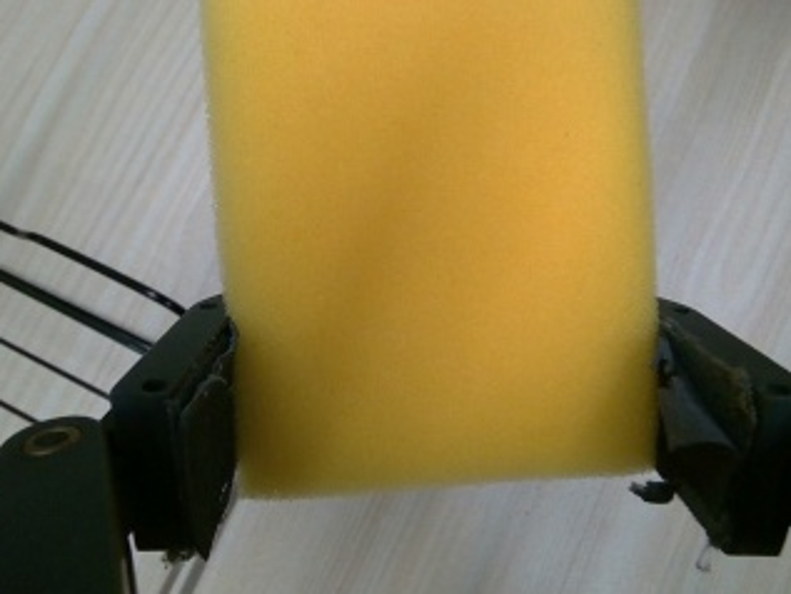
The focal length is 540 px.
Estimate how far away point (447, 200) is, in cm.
8.4
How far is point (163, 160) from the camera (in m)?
0.232
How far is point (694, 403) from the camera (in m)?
0.079
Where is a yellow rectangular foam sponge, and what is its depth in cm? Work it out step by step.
Pixel: (430, 121)
Edge pixels: (221, 250), (649, 222)
Apparent size = √((649 - 221)² + (250 - 222)²) = 429 px
Actual size ≈ 7.0 cm
Distance from the camera = focal length × actual size / apparent size = 540 × 7.0 / 429 = 8.8 cm
